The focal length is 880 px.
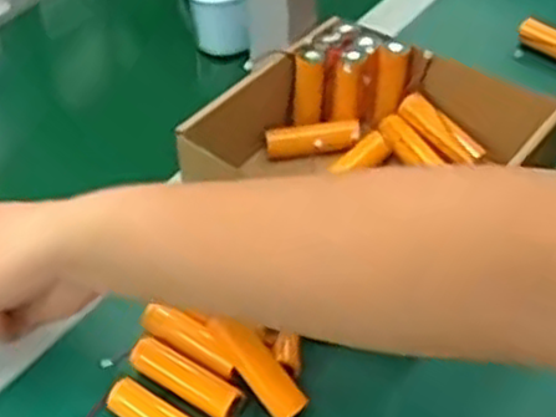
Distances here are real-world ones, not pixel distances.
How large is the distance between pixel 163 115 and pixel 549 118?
56.7cm

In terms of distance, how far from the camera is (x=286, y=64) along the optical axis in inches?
25.63

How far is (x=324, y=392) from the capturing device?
0.52m

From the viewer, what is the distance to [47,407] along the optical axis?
0.53 meters

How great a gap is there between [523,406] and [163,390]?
202 mm

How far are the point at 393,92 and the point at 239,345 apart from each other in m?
0.26

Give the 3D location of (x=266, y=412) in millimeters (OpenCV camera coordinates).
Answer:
(-8, 119, 519)

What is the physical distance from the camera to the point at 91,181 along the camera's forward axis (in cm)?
109.0

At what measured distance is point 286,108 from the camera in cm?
67.1

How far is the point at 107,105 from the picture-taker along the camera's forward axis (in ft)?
3.46

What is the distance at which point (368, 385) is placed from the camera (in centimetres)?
51.8

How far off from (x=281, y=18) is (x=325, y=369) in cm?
27.4

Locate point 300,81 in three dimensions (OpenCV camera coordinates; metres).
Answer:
(0.016, -0.096, 0.667)

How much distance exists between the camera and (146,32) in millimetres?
1026

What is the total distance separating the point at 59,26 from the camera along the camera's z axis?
996mm

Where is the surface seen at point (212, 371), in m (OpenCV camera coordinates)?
(-0.041, 0.098, 0.533)
